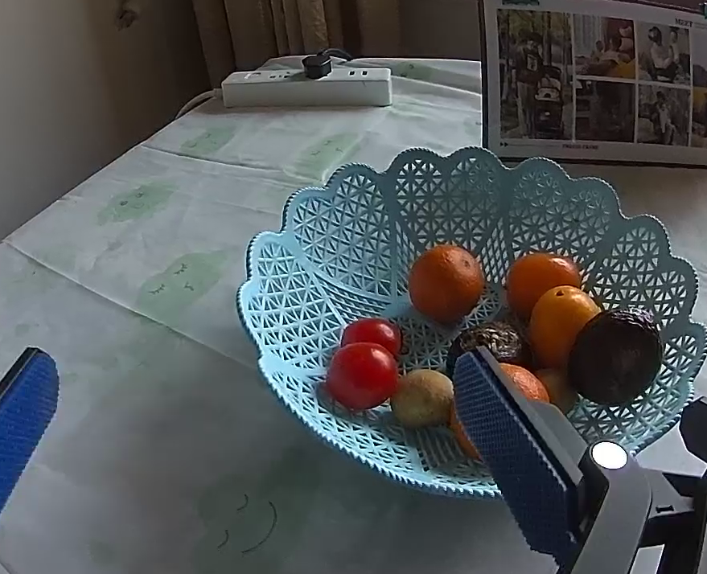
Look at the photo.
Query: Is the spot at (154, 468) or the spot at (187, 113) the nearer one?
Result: The spot at (154, 468).
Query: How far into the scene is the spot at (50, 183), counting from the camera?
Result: 64.0 centimeters.
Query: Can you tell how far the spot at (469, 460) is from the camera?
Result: 18.7 centimeters.
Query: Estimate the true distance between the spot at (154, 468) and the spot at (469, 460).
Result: 13.3 centimeters.
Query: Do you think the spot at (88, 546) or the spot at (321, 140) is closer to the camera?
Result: The spot at (88, 546).
